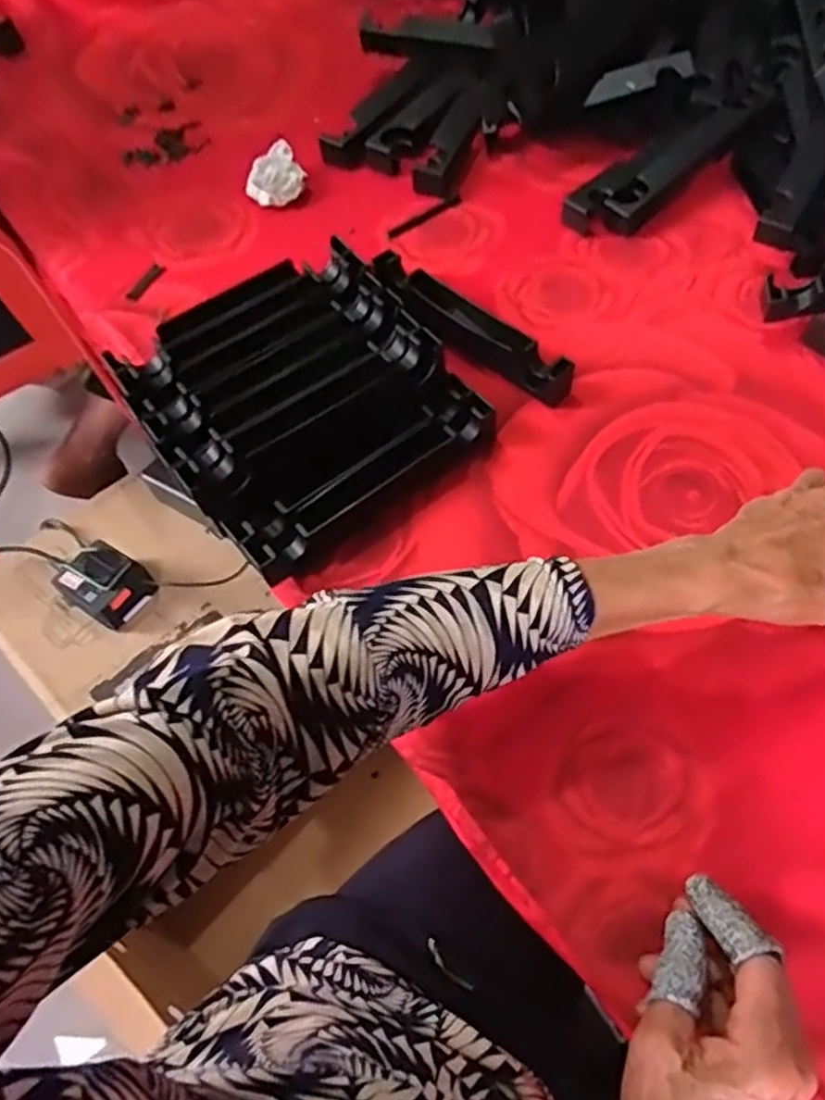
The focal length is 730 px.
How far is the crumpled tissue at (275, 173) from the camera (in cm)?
67.0
